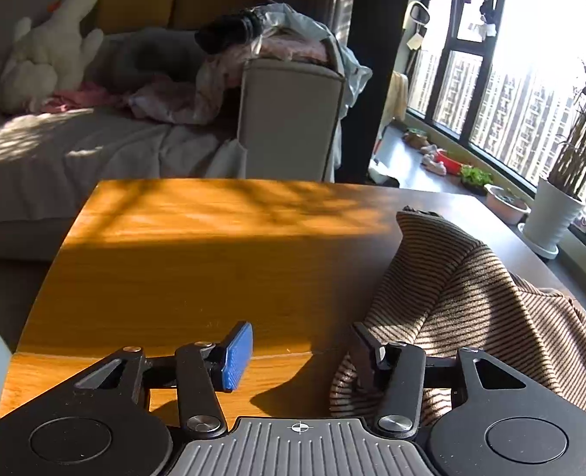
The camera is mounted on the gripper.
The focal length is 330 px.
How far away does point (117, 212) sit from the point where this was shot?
12.3 in, roughly.

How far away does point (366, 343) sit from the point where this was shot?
4.1 in, roughly.

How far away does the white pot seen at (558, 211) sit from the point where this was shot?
51.8 in, roughly.

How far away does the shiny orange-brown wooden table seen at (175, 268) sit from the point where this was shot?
10.1 in, roughly.

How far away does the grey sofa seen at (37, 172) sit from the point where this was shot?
25.2 in, roughly.

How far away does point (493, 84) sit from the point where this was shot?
85.7 in, roughly.

